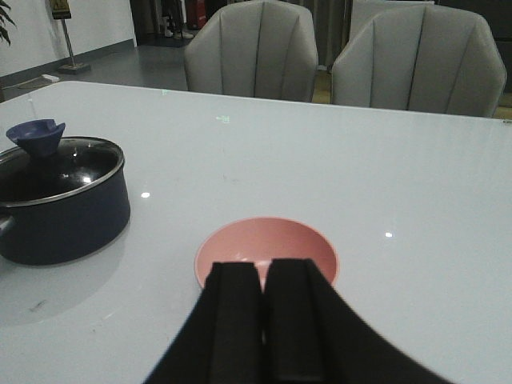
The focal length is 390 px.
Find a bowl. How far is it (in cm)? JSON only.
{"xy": [257, 240], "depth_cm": 42.3}
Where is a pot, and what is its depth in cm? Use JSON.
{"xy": [65, 204], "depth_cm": 40.8}
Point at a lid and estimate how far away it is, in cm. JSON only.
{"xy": [82, 162], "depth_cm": 47.8}
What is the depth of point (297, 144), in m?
0.73
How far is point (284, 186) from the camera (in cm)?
59.8
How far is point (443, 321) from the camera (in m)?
0.38
